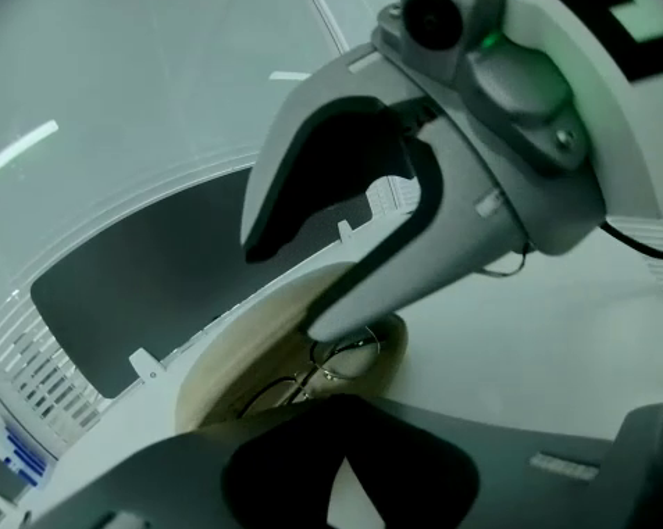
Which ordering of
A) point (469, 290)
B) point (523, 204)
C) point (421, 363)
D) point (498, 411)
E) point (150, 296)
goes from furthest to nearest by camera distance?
point (150, 296), point (469, 290), point (421, 363), point (498, 411), point (523, 204)

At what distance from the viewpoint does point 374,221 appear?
0.661 m

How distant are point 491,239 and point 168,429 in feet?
1.160

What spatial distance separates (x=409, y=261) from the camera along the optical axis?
8.6cm

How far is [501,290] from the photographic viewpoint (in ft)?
0.609

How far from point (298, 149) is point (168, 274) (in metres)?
0.332

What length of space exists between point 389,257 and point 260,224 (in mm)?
73

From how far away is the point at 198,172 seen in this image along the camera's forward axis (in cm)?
35.8

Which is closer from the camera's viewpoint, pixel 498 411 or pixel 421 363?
pixel 498 411

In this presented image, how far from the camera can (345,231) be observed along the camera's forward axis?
1.889 feet

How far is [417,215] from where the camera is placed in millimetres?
87

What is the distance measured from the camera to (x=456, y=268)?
0.264 ft

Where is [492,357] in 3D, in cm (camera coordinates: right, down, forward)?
(12.8, 7.1, 12.9)

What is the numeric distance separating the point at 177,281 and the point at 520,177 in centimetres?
42.3

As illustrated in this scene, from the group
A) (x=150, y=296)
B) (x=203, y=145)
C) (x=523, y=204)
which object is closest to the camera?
(x=523, y=204)

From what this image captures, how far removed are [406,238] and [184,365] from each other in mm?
379

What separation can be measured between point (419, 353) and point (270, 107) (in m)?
0.597

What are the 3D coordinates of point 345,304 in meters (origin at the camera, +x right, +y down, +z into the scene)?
(0.007, 0.019, 0.099)

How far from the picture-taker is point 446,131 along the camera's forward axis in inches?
2.87

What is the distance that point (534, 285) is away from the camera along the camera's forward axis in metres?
0.170

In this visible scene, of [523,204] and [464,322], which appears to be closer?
[523,204]

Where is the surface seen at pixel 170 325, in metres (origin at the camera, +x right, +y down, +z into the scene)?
(-0.279, 0.096, 0.303)

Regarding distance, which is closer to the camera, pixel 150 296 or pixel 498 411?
pixel 498 411
